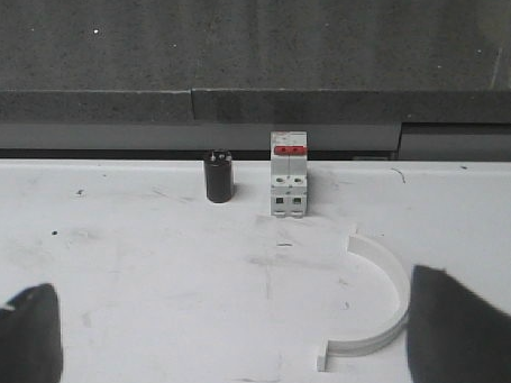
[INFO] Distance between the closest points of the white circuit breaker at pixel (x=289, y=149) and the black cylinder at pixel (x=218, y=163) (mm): 41
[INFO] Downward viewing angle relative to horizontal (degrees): 40
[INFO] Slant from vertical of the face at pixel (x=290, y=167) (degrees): 3
